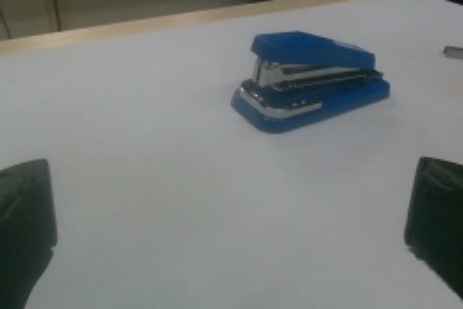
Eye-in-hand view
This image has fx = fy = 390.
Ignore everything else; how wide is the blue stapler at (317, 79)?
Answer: About 3 in
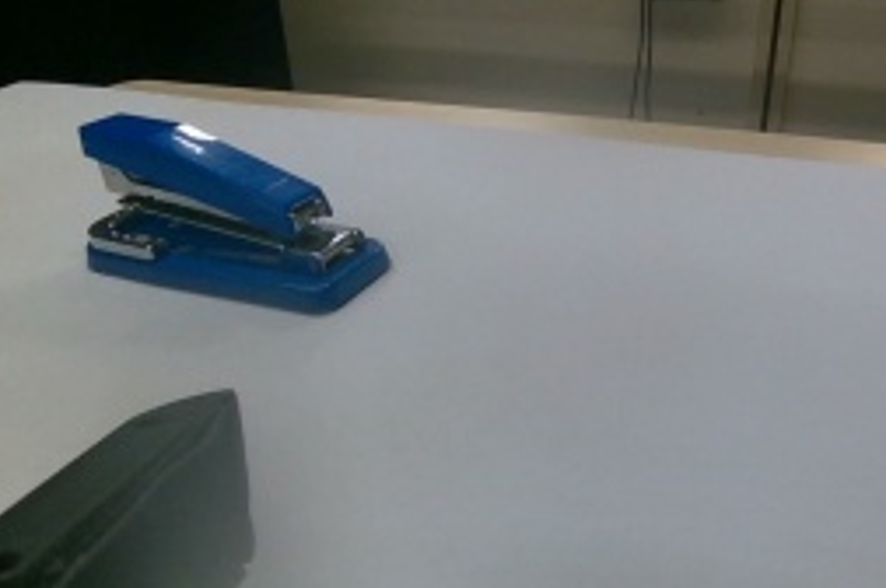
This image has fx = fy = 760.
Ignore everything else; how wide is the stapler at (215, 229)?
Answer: About 2 in
